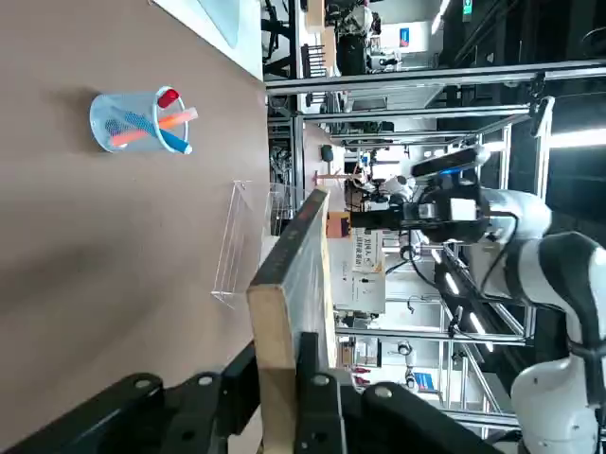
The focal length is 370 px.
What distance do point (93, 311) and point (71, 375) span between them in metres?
0.083

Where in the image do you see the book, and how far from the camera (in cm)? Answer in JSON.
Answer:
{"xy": [285, 312], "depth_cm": 11.2}

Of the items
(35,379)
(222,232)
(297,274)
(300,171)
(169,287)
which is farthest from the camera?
(300,171)

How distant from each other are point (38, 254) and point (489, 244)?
0.576m

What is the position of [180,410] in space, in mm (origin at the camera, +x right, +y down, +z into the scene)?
(-31, 44, 90)

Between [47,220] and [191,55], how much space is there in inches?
19.37

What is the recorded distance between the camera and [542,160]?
176.8 cm

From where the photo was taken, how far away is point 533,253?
47.4cm

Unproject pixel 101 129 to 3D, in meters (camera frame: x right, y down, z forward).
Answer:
(-0.281, -0.143, 0.504)

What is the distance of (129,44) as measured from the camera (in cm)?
56.7

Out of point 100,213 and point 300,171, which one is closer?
point 100,213

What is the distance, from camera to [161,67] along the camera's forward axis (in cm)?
65.4

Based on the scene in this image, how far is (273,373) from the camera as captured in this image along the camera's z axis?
11.6cm

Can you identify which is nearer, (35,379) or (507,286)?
(35,379)

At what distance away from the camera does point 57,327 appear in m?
0.443

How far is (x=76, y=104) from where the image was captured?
18.41 inches

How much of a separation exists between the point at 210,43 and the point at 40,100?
523 mm

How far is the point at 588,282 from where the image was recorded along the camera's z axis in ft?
1.415
